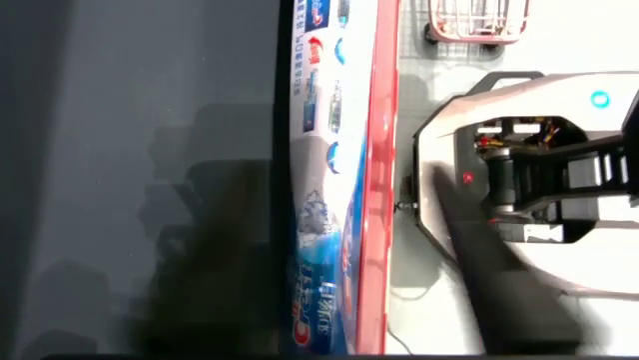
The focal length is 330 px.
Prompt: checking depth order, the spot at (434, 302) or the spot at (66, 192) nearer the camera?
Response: Should be the spot at (66, 192).

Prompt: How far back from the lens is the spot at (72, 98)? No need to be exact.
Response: It's about 15 centimeters away.

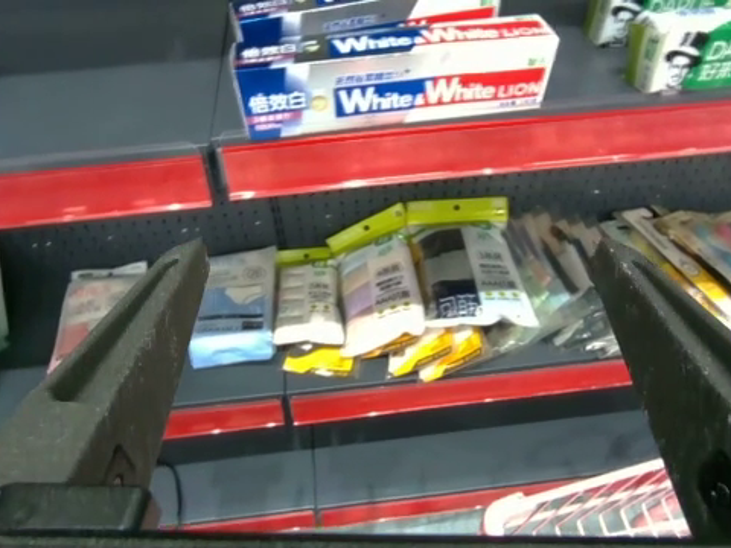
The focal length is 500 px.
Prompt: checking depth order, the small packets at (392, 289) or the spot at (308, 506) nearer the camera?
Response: Should be the small packets at (392, 289).

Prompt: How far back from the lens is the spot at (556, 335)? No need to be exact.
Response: It's about 69 centimeters away.

